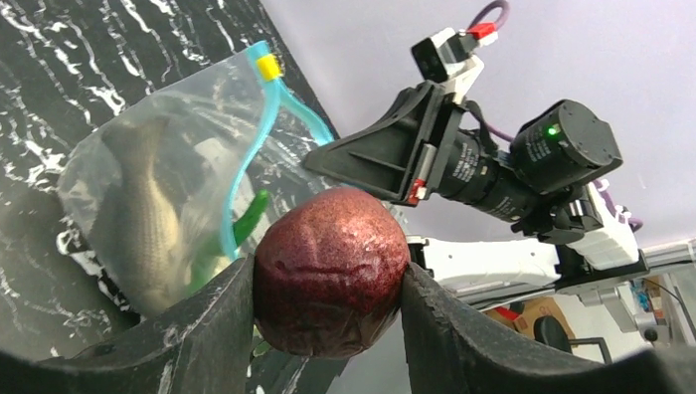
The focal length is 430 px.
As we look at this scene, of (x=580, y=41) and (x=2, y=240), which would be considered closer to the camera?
(x=2, y=240)

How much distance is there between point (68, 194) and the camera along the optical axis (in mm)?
374

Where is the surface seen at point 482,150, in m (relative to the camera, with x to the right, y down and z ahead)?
(0.114, -0.039, 0.369)

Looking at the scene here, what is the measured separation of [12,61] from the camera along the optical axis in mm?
385

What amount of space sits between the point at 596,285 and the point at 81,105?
663mm

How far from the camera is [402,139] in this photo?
13.94 inches

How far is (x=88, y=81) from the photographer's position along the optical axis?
17.31 inches

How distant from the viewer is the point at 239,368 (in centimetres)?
12.0

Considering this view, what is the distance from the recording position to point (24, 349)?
0.317 metres

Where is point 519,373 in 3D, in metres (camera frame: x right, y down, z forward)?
(0.021, 0.022, 0.052)

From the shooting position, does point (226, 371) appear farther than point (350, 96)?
No

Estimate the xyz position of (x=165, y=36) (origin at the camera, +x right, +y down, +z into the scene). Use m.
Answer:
(-0.235, -0.207, 0.551)

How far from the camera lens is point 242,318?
0.124 meters

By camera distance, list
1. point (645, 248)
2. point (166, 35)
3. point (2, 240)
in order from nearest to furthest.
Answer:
point (2, 240) → point (166, 35) → point (645, 248)

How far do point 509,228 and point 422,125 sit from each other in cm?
56.6

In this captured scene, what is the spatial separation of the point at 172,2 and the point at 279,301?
58.5 centimetres

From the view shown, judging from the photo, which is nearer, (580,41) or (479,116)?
(479,116)

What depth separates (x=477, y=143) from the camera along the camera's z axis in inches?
14.60

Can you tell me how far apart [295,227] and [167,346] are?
62mm

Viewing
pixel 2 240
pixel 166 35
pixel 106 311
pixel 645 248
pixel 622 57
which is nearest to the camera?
pixel 2 240

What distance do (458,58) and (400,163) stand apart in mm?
104

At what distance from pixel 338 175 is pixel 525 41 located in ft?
1.631

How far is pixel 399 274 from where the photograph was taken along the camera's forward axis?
130 millimetres
